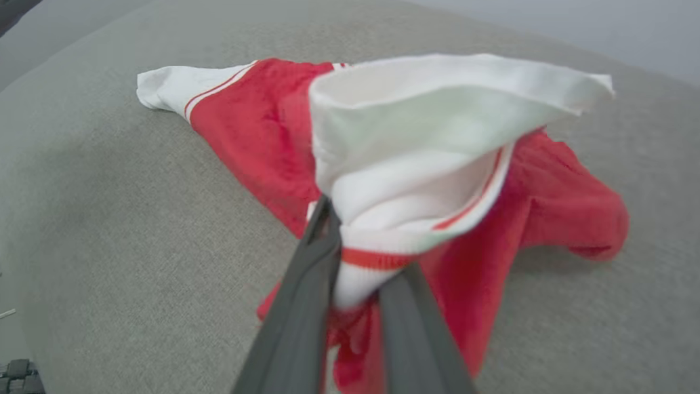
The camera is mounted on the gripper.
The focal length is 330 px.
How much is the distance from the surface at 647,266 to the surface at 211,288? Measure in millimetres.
Approx. 250mm

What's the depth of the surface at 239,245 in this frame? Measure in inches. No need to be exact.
Approx. 9in

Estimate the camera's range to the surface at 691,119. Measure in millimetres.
Approx. 224mm

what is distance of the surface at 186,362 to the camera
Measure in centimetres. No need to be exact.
Approx. 20cm

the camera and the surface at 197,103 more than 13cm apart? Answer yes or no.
Yes

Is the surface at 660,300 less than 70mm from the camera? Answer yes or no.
No

